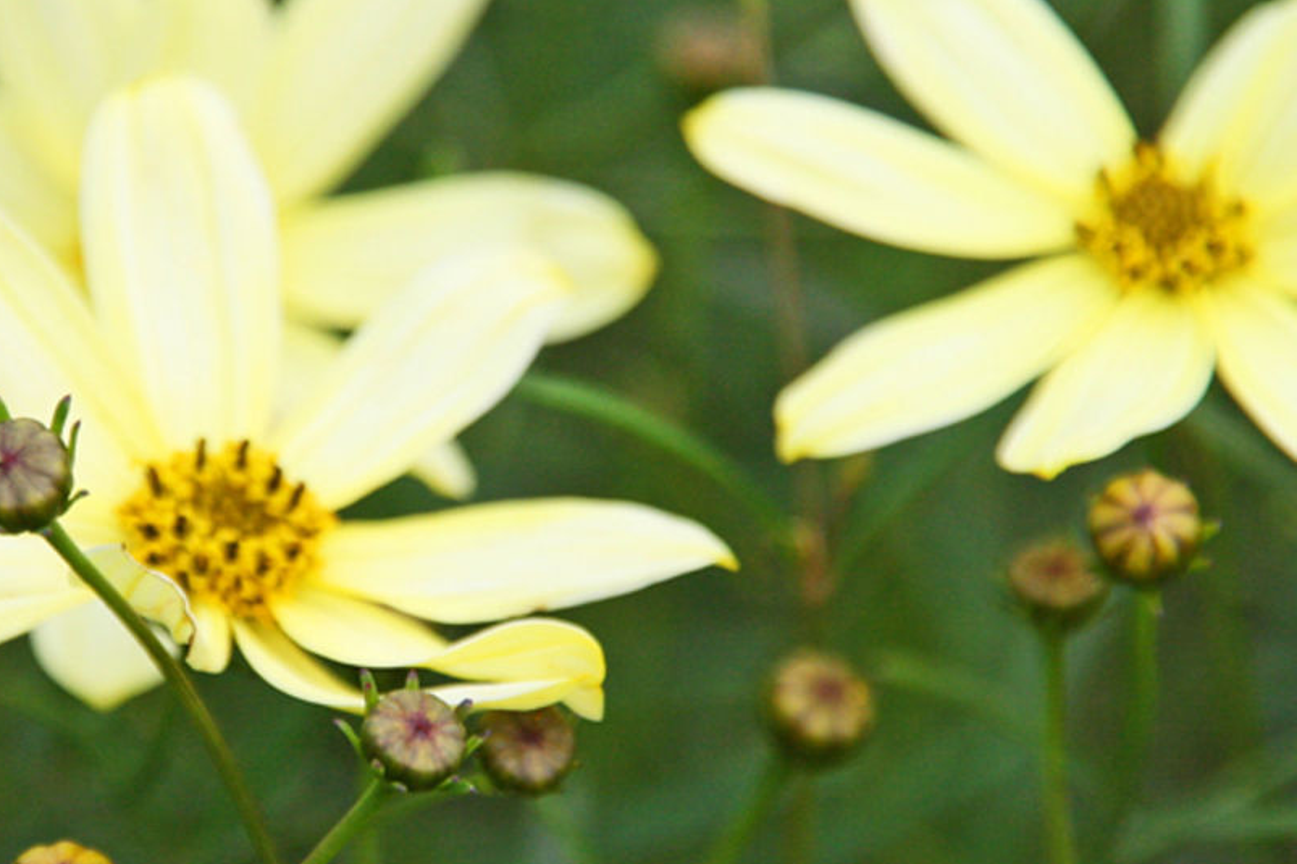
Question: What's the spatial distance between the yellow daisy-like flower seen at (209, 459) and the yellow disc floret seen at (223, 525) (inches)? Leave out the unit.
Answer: 0.2

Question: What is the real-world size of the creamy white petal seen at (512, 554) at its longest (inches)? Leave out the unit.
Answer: 0.7

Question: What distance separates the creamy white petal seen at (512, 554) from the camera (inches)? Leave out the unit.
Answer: 5.1

